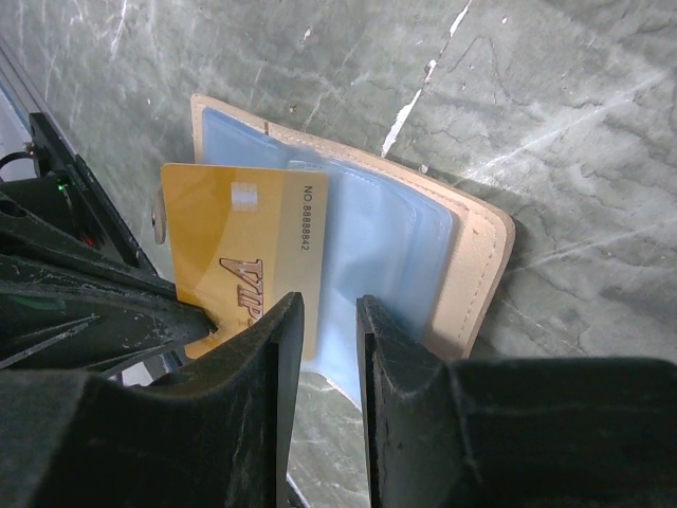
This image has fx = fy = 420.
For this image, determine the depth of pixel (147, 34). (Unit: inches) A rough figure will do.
8 in

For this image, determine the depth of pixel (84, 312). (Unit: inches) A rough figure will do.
6 in

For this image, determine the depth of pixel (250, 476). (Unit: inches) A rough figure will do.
3 in

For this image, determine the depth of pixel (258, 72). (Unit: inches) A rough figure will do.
6 in

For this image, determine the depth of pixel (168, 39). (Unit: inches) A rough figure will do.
8 in

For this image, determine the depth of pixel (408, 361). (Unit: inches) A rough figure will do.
3 in

